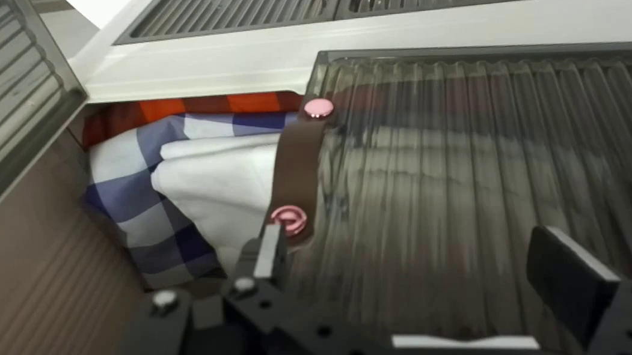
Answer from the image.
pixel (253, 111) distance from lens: 0.34 metres.
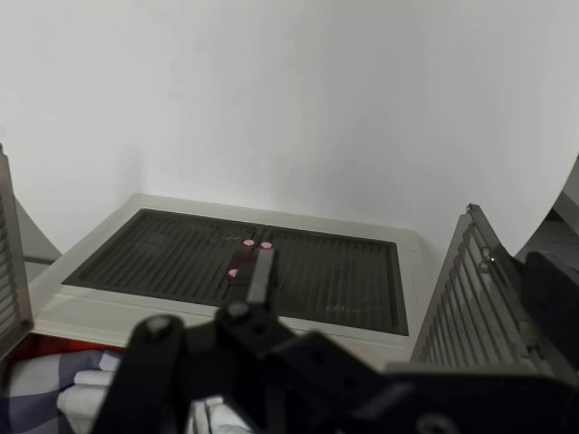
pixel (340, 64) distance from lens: 0.61 metres.
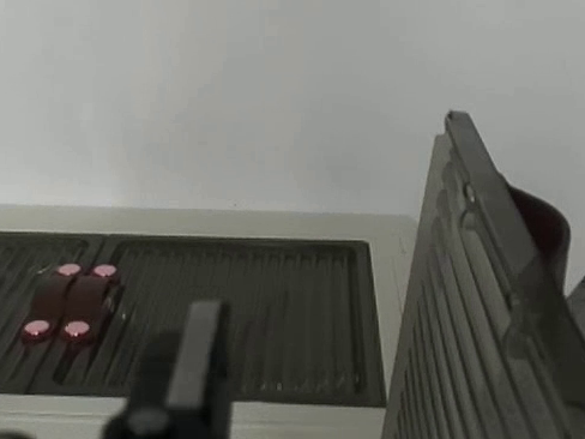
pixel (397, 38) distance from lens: 0.64 metres.
